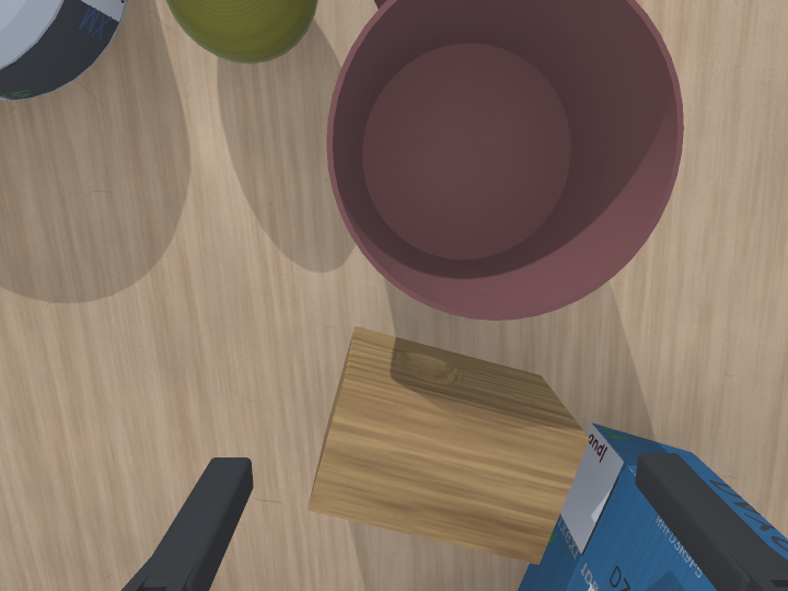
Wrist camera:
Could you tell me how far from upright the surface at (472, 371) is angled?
about 0 deg
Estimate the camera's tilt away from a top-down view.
about 13 deg
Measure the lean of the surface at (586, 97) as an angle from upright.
about 5 deg
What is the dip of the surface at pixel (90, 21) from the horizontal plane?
about 90 deg
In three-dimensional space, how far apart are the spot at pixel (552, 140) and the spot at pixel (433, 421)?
about 91 mm
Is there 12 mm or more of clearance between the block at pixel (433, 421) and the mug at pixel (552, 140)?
yes
